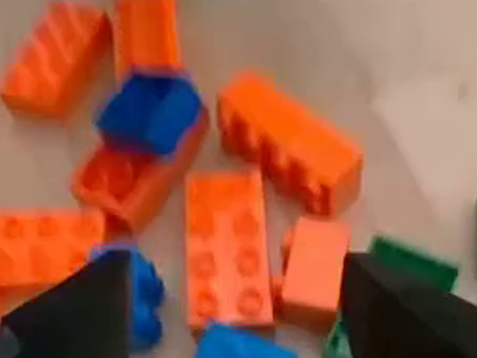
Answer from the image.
What width must the gripper clear to close on the orange block at (273, 134) (inches)?
Answer:
1.2
how long is the orange block at (273, 134)
I need it in inches.
Answer:
2.7
What width must the gripper clear to close on the square blue block at (147, 117) (inches)?
Answer:
1.3
How far away from the viewer does the orange block at (273, 134) sit (inches)?
Answer:
9.6
